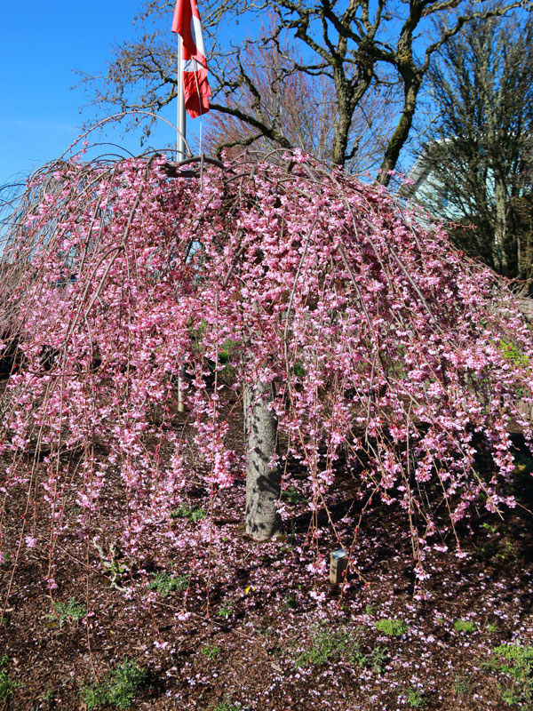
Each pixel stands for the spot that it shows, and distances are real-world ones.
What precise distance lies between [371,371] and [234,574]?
187 cm

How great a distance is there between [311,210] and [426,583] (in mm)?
2412

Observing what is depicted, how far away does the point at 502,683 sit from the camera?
261 centimetres

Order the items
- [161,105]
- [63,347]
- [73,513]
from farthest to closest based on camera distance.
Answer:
1. [161,105]
2. [73,513]
3. [63,347]

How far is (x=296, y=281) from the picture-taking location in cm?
223

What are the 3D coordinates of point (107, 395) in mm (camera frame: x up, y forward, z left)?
(-213, 2895, 839)

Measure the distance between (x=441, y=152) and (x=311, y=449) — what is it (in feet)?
31.9

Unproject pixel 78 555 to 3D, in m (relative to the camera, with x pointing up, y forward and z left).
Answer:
(-1.32, 3.64, 1.24)

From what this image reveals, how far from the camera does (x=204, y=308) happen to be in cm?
232

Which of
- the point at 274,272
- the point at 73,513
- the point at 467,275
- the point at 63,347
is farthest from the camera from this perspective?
the point at 73,513

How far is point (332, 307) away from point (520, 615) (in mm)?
2220

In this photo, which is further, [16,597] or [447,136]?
[447,136]

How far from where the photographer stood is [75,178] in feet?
9.02

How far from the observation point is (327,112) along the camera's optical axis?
13.0 meters

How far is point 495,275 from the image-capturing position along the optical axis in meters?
2.98

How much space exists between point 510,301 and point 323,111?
11541 millimetres

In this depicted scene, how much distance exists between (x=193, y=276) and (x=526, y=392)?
1843 mm

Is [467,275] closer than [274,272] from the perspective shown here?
No

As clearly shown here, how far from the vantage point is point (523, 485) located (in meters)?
5.06

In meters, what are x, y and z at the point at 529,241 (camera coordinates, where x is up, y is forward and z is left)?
(2.02, 9.72, -4.65)

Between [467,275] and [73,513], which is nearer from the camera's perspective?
[467,275]

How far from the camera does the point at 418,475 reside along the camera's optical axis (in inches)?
92.9

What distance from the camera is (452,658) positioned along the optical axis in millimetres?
2775
